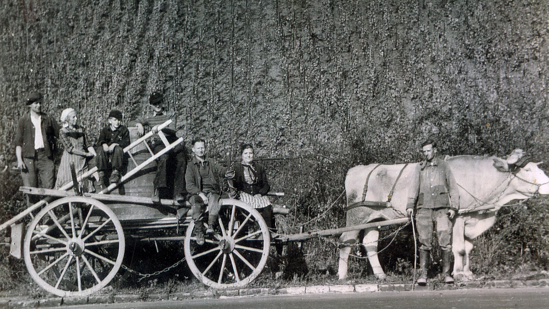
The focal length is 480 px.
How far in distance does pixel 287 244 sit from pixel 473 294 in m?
2.70

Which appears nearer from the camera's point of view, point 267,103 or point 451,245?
point 451,245

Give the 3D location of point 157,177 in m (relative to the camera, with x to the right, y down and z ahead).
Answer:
(-1.68, 0.33, 6.88)

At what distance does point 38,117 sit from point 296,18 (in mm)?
5622

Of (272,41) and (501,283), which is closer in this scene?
(501,283)

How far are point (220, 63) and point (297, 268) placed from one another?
4896 millimetres

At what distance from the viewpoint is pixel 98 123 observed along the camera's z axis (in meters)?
9.59

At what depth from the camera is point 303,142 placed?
9.59 metres

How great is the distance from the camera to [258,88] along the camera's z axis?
33.2 ft

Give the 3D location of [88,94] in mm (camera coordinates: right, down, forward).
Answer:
(-3857, -1240, 9953)

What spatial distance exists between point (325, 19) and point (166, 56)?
350cm

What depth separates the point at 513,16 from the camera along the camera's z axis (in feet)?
31.7

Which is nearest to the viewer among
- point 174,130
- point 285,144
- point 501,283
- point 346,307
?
point 346,307

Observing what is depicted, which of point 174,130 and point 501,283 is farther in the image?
point 174,130

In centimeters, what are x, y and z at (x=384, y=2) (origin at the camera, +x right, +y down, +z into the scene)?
(236, -327, 1034)

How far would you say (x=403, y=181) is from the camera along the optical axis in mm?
7105

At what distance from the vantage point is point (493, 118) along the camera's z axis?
9203 millimetres

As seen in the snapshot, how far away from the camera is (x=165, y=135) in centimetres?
764

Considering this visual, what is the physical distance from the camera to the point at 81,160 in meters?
7.03

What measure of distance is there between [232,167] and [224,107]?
11.4 feet

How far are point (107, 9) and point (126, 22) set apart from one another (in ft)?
1.46

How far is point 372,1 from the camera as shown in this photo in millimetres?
10328

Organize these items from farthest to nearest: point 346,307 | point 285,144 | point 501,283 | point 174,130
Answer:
point 285,144, point 174,130, point 501,283, point 346,307
